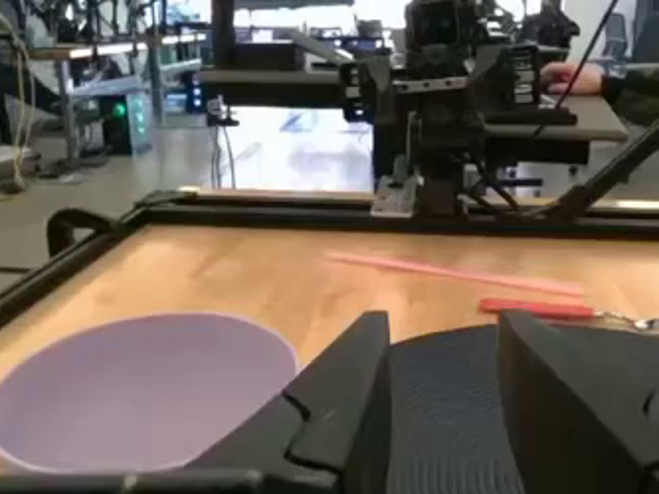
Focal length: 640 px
[INFO] proximity winner the point at (442,166) vs the point at (36,208): point at (442,166)
[INFO] proximity winner the point at (246,20) vs the point at (72,236): point at (72,236)
[INFO] proximity winner the point at (280,40) vs the point at (475,473): point at (475,473)
[INFO] distance from the point at (545,329) to the point at (280,40) (cm): 117.6
